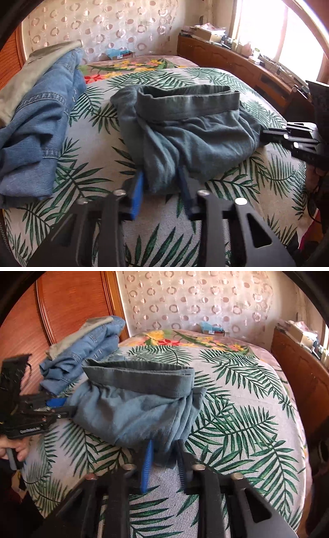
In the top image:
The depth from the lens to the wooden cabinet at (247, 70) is 96 centimetres.
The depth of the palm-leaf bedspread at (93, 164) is 13 centimetres.
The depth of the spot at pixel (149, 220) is 10 centimetres.
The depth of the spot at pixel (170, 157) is 12 centimetres.
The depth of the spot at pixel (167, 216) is 10 centimetres.
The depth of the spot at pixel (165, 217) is 10 centimetres.
